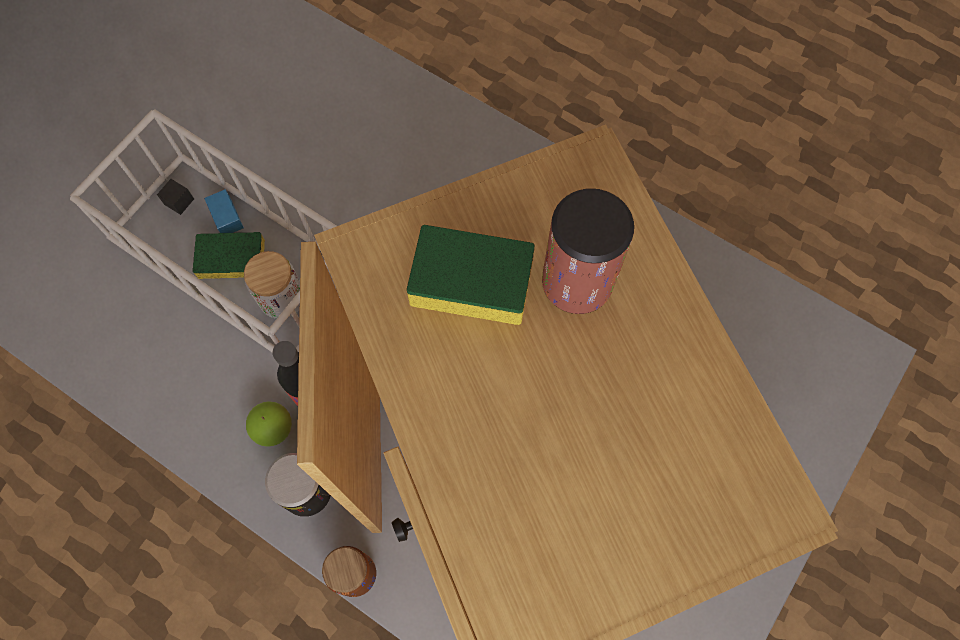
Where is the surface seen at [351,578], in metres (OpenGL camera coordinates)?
(-0.169, -0.340, -1.115)

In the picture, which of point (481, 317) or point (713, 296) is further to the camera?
point (713, 296)

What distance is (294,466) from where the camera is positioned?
1.163 meters

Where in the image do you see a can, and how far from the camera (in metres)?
[294, 487], 1.153 metres

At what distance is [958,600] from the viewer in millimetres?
1985

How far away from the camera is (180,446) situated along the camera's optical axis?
1.284 m

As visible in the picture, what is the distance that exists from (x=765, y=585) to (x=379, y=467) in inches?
22.83

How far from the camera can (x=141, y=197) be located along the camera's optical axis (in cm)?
141.6

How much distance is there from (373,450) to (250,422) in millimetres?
198

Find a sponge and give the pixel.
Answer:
(470, 274)

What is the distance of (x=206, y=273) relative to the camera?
136.0 centimetres

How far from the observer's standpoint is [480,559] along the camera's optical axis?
702 mm

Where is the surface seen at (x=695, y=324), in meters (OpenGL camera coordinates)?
(0.196, -0.004, -0.773)

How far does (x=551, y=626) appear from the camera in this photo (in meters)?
0.684

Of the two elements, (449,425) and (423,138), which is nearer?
(449,425)

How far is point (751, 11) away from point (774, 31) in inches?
3.77

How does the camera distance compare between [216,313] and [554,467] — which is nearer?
[554,467]

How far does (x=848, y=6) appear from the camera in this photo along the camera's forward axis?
8.454ft

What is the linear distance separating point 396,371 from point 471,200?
184 mm
